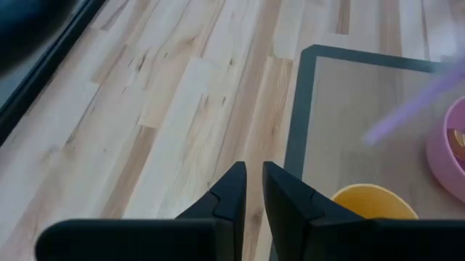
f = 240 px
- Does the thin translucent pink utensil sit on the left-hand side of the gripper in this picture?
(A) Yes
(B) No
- B
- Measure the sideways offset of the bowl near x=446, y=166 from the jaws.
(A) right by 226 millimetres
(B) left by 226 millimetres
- A
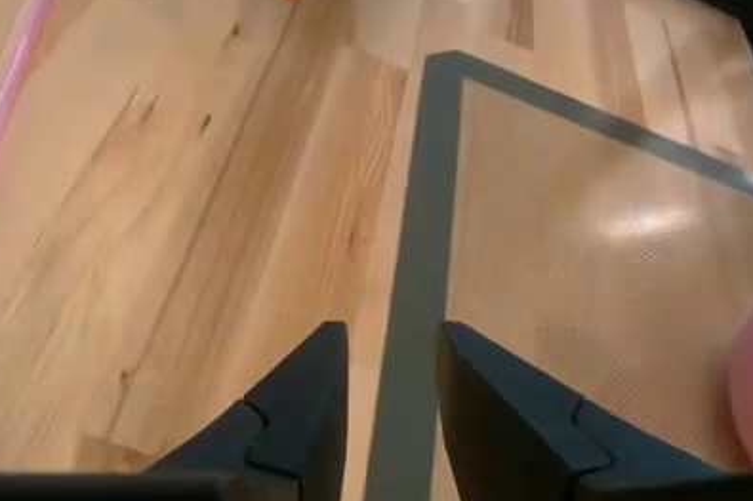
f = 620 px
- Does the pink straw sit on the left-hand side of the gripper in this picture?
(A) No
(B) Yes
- B
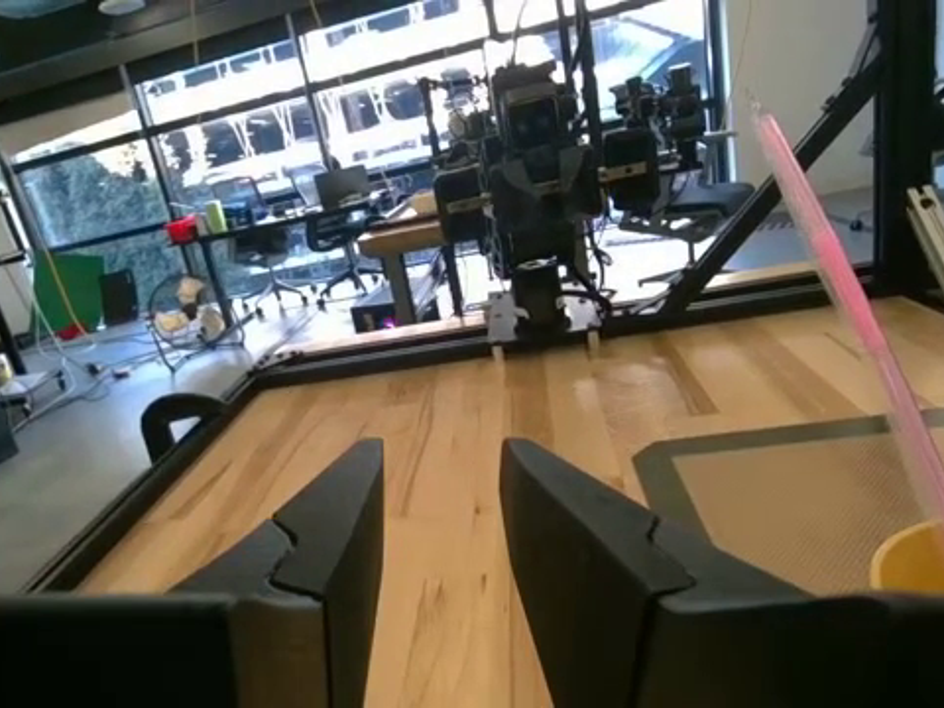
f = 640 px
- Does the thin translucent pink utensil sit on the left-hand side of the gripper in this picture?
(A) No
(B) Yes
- A
